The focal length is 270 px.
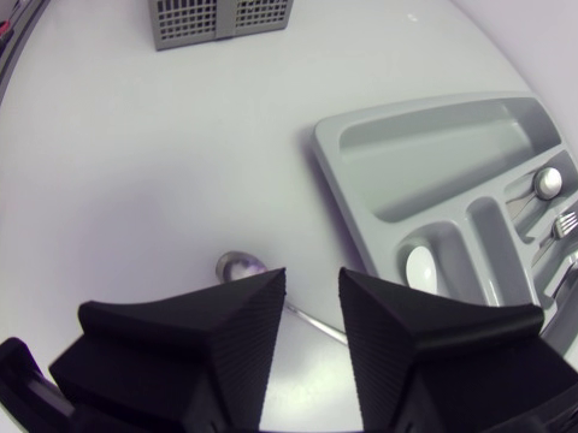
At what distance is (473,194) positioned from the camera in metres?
0.166

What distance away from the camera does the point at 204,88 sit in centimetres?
20.7

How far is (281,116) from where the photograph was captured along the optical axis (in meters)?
0.210

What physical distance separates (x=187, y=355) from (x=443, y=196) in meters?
0.231

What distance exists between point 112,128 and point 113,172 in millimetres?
43

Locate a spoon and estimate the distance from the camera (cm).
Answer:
[234, 262], 16.0 cm

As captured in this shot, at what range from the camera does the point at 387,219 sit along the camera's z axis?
0.634ft

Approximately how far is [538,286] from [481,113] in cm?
19.8

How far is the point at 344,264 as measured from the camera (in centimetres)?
18.1

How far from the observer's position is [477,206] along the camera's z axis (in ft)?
0.576

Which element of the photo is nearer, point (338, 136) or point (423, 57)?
point (338, 136)

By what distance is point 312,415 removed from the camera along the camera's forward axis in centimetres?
14.4

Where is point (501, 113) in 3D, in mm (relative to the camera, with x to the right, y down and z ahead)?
(262, -127, 246)

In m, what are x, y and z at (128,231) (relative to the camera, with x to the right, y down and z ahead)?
(-0.109, 0.011, 0.163)

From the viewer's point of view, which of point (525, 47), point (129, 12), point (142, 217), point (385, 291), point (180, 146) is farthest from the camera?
point (525, 47)

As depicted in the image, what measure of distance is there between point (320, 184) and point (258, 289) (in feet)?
0.430

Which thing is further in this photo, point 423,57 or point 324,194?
point 423,57

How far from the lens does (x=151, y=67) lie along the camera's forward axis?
0.206 meters
